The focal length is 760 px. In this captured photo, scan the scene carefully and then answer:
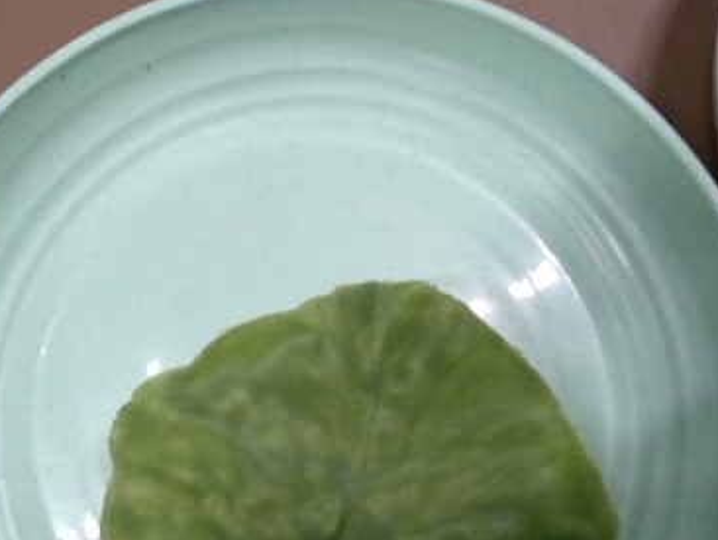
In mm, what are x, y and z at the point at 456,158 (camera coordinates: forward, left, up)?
(198, -24, 28)

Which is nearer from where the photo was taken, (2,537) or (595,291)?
(2,537)

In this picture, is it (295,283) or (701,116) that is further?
(701,116)

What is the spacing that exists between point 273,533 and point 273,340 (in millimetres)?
44

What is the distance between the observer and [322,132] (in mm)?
198

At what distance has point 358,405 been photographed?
17.6 cm

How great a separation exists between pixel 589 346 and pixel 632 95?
5.9 cm

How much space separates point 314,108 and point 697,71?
0.106m

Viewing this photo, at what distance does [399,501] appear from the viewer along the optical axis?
0.171 meters

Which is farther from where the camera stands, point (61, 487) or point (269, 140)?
point (269, 140)

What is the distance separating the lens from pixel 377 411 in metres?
0.175

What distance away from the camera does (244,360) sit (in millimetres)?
176

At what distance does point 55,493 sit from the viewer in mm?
170

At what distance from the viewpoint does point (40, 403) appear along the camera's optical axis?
175 millimetres

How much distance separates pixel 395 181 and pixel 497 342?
5.0 cm

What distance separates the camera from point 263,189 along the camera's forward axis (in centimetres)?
19.4

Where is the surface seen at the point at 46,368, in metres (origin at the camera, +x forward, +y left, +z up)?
(0.178, 0.075, -0.024)
